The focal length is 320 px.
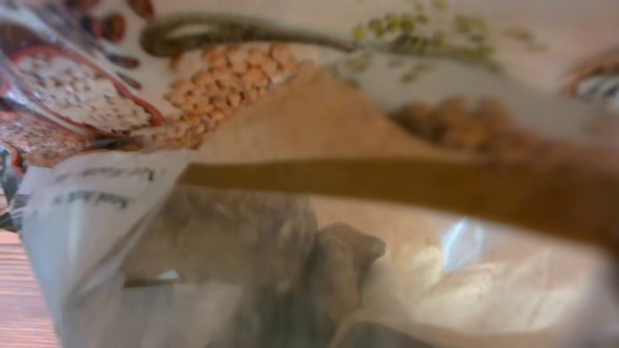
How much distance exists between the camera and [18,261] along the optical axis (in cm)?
27.5

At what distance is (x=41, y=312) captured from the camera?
31.3cm

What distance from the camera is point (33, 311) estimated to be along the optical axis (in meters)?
0.31
